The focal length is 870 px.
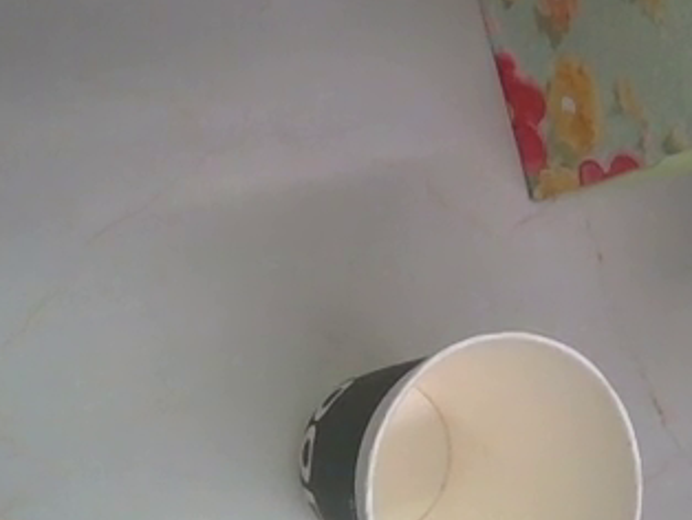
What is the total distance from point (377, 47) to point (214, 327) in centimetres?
13.1

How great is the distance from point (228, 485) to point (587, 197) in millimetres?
197

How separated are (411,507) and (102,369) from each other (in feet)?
0.41

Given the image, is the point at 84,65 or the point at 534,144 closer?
the point at 84,65

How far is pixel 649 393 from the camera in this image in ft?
1.26

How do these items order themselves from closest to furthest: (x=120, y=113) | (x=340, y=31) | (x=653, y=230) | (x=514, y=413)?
(x=514, y=413), (x=120, y=113), (x=340, y=31), (x=653, y=230)

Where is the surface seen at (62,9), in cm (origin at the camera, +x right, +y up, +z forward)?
(-9.8, 8.8, 31.7)

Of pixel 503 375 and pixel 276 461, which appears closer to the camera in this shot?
pixel 503 375

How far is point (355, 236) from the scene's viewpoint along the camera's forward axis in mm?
344

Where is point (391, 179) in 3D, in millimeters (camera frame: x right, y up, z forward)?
(19, 33, 352)

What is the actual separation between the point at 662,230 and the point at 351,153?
0.16 m

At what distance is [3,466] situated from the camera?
0.30m

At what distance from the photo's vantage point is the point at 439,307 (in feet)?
1.16

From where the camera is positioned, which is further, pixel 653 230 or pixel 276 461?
pixel 653 230

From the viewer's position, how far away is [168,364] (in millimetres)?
316

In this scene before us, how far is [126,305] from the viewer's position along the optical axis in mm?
314

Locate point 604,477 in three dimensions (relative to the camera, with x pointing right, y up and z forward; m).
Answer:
(0.079, -0.067, 0.258)

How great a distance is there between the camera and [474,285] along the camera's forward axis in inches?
14.16

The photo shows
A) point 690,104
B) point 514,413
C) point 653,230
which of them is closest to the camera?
point 690,104

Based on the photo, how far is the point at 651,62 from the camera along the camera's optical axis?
0.28m

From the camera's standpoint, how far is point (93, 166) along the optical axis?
1.035 feet

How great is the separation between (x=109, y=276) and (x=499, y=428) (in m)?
0.15

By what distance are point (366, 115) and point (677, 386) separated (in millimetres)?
191
